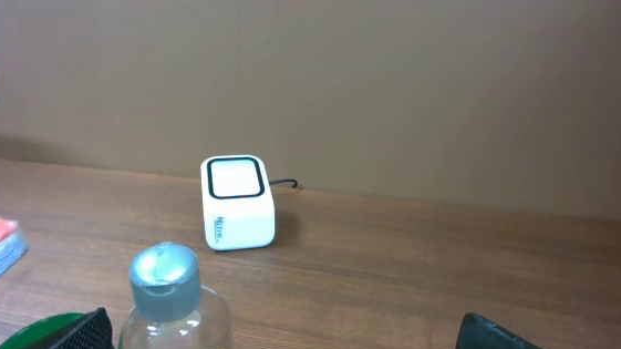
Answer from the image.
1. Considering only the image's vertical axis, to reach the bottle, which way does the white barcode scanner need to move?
Down
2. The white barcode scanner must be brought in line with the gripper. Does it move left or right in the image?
Right
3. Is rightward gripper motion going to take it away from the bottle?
Yes
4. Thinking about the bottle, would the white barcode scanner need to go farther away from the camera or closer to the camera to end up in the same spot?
Closer
